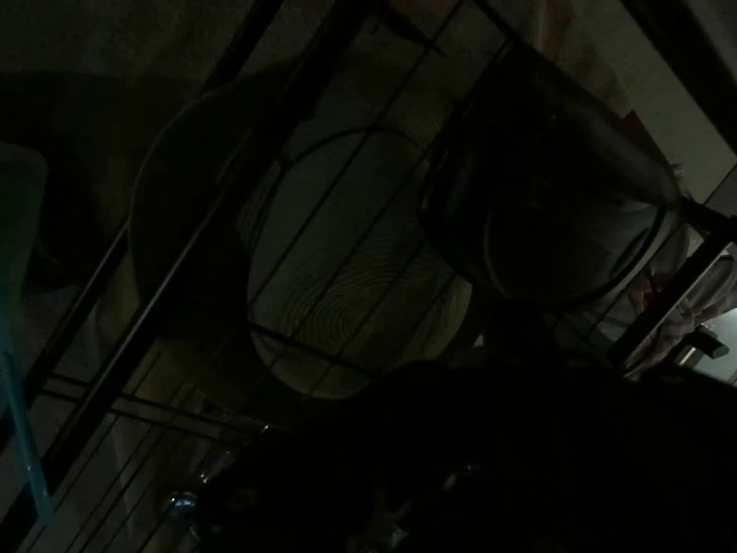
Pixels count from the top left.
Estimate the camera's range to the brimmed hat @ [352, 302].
37.3 cm.

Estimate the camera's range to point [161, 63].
49.3 cm.

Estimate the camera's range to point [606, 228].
26.4 cm.

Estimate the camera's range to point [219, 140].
39.7 cm.

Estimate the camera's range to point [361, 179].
37.9 cm.

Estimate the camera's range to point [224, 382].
42.6 cm.

